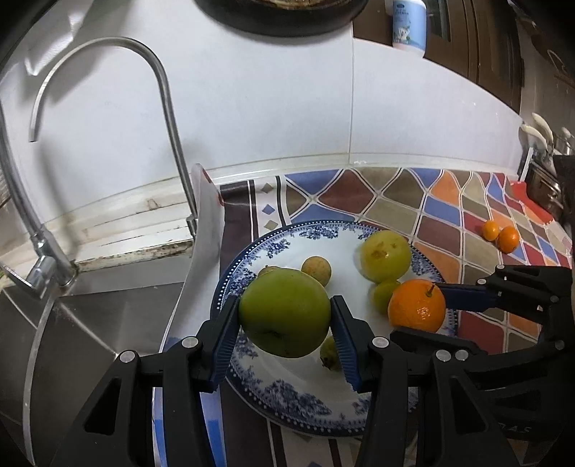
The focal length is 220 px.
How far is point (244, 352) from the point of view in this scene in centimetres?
14.3

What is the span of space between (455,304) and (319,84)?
0.29 meters

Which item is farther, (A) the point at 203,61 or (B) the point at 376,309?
(A) the point at 203,61

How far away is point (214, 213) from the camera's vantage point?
250mm

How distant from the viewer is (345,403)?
0.363 feet

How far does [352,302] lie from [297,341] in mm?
102

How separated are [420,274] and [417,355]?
0.15 m

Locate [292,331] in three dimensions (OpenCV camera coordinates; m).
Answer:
(0.002, 0.044, 0.093)

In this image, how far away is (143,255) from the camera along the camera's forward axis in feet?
0.86

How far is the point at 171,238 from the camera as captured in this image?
27.7cm

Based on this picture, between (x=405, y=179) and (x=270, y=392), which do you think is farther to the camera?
(x=405, y=179)

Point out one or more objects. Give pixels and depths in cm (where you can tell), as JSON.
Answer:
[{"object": "steel sink", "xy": [89, 323]}, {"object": "lotion bottle", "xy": [409, 25]}, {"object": "big green apple", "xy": [285, 311], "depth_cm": 9.4}, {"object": "blue-and-white plate", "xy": [287, 403], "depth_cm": 11.1}]

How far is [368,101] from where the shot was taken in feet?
0.88

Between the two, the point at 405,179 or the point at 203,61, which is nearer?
the point at 203,61

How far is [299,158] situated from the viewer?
31.1cm

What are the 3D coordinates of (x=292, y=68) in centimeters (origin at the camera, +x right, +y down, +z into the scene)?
(0.8, -21.2, 22.7)

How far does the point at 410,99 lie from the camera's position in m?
0.27

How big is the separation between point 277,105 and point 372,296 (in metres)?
0.25
